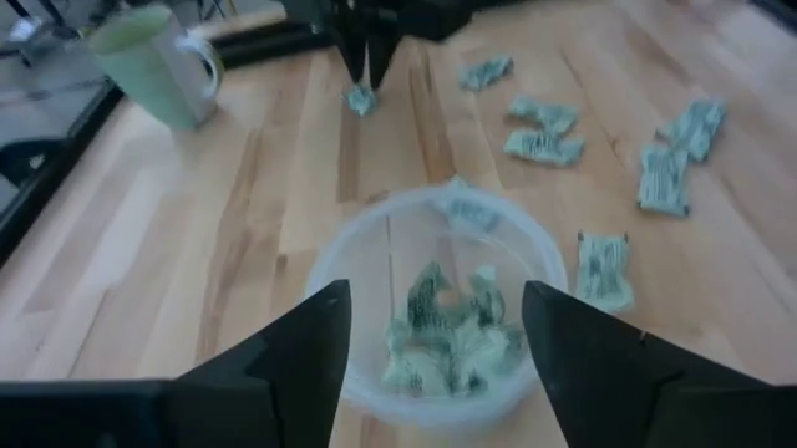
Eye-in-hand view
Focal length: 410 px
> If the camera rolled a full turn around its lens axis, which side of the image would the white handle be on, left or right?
Left.
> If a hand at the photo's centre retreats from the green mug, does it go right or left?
Right.
